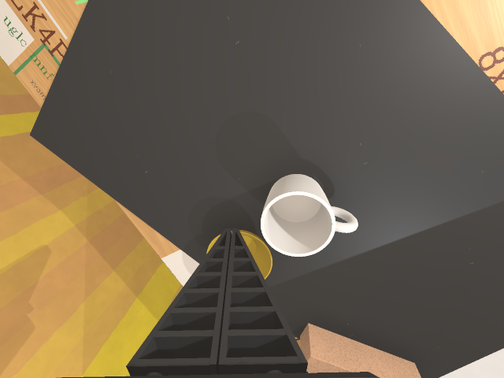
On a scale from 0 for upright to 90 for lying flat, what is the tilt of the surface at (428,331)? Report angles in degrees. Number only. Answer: 90
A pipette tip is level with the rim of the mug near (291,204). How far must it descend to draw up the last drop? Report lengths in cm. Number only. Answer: 6.0
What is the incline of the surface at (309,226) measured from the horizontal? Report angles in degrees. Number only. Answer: 85
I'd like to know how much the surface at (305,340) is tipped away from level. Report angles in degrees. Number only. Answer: 89
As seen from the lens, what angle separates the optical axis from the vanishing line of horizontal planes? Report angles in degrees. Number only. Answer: 67
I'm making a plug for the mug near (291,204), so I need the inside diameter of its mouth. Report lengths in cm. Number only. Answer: 6.6
